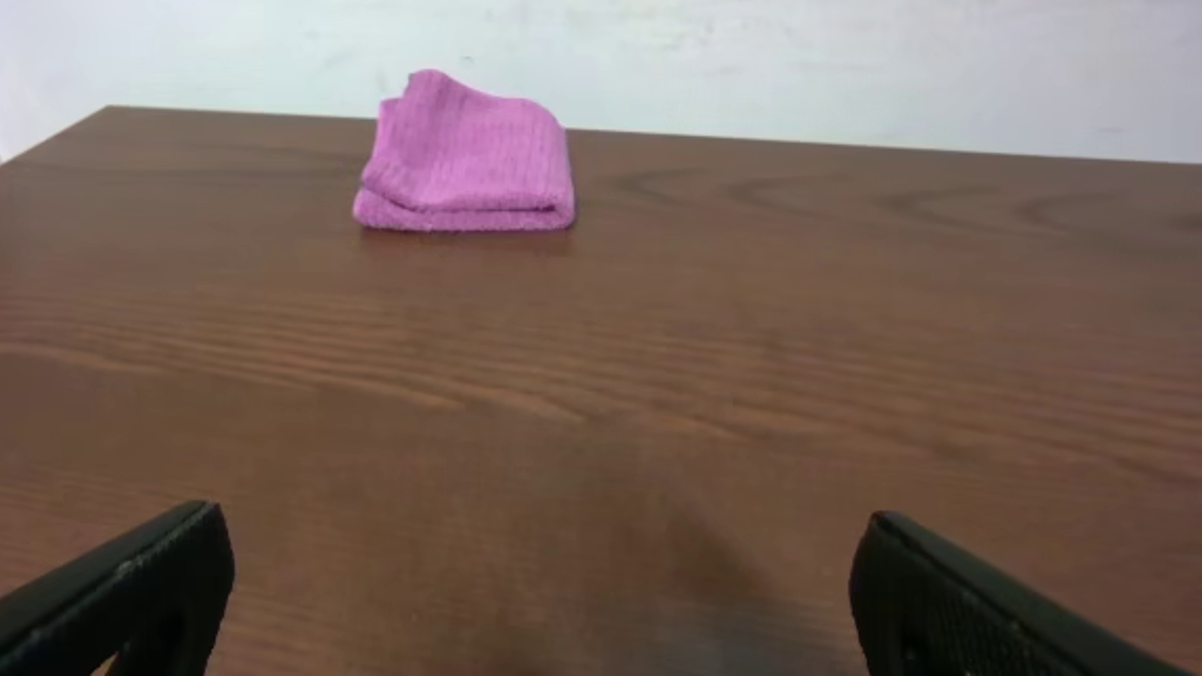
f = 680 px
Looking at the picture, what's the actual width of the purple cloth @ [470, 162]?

about 13.6 centimetres

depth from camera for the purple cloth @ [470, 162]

about 48.6 centimetres

